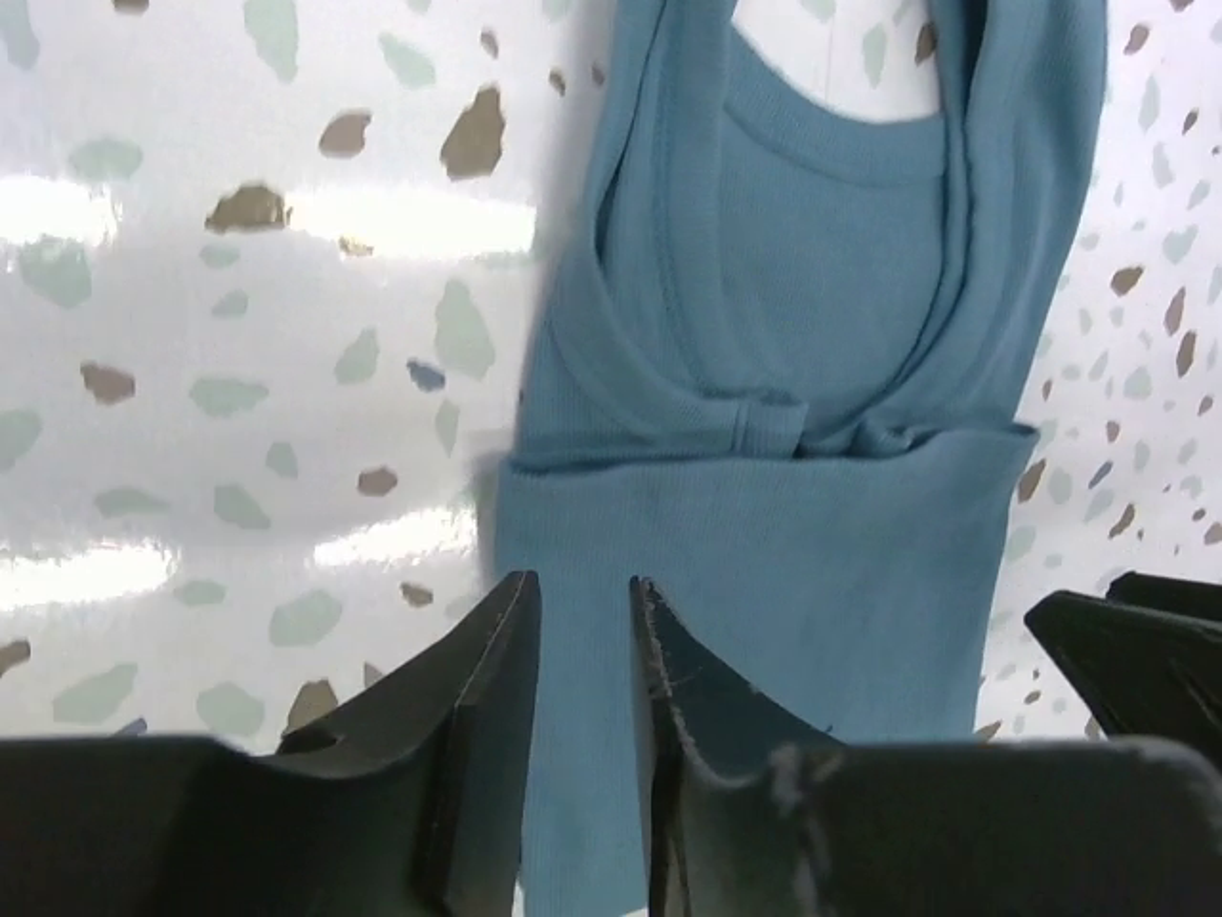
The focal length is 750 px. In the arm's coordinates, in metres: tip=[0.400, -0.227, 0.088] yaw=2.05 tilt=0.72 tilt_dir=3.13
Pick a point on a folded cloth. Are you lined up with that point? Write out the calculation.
Folded cloth: pixel (802, 287)
Going straight down, the gripper lands at: (497, 503)
Error right in the image ~ 0.105 m
Error up in the image ~ 0.061 m
Image right, in the arm's axes = (cos(yaw), sin(yaw)) = (cos(2.05), sin(2.05)) = (-0.461, 0.887)
Image up, in the arm's axes = (-sin(yaw), cos(yaw)) = (-0.887, -0.461)
Move = error right * image right + error up * image up = 0.105 * (-0.461, 0.887) + 0.061 * (-0.887, -0.461) = (-0.103, 0.065) m
Goal = tip + move = (0.400, -0.227) + (-0.103, 0.065) = (0.297, -0.162) m
Distance to move = sqrt((-0.103)**2 + 0.065**2) = 0.122 m
Lined up (within 0.02 m)? 0.122 >= 0.02, so no
